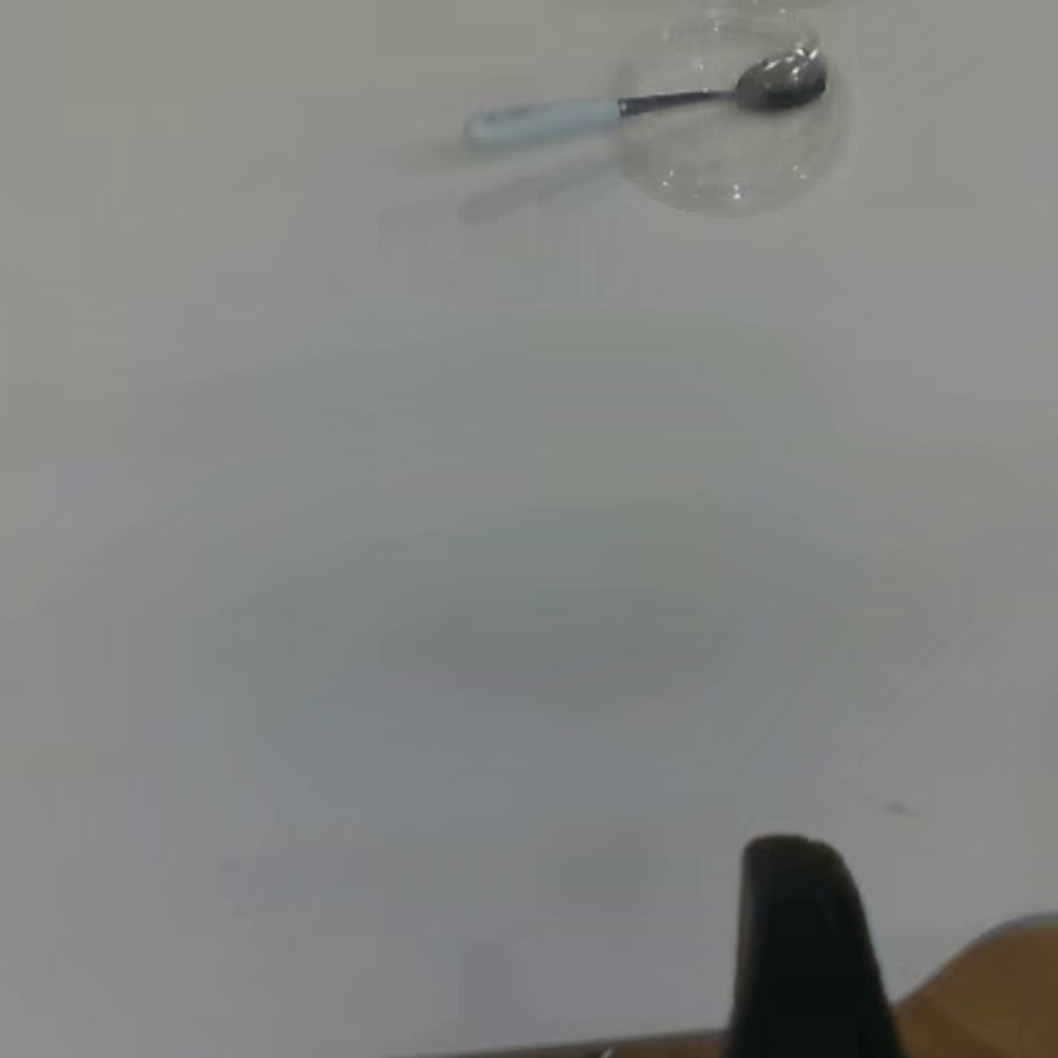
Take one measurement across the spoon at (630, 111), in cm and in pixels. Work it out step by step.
Actual size ≈ 13.4 cm
Endpoints: (471, 146), (825, 70)
Size in pixels = √((825 - 471)² + (146 - 70)²) = 362 px
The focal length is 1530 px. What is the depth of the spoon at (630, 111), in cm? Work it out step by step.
Distance = focal length × actual size / size in pixels = 1530 × 13.4 / 362 = 56.6 cm
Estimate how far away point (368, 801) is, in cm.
46.9
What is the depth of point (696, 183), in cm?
55.8
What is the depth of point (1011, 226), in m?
0.543
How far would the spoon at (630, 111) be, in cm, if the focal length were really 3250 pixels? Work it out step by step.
Distance = focal length × actual size / size in pixels = 3250 × 13.4 / 362 = 120.3 cm
